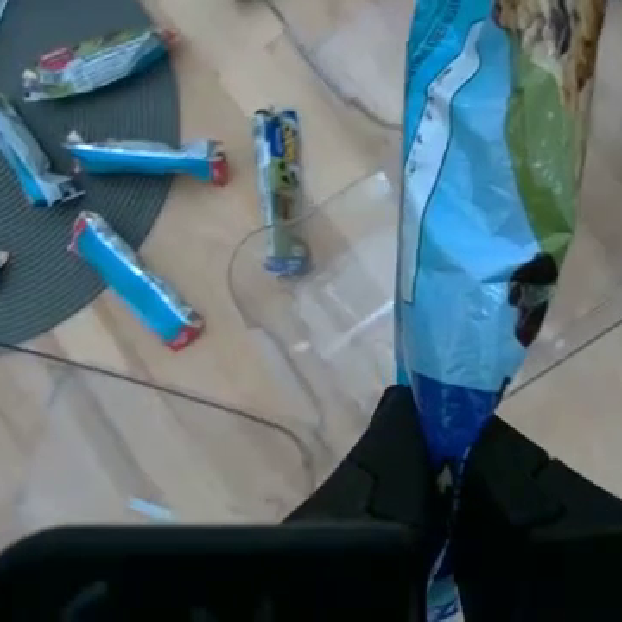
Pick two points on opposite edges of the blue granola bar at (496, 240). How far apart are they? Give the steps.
Physical size ≈ 2.2 cm
Edge pixels: (399, 227), (567, 250)
Apparent size = √((567 - 399)² + (250 - 227)²) = 170 px
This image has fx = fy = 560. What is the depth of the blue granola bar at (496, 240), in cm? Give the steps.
Distance = focal length · physical size / apparent size = 560 · 2.2 / 170 = 7.2 cm
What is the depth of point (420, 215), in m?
0.07
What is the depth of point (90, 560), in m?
0.03
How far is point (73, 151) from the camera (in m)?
0.45
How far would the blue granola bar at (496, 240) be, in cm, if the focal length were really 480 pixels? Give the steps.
Distance = focal length · physical size / apparent size = 480 · 2.2 / 170 = 6.2 cm
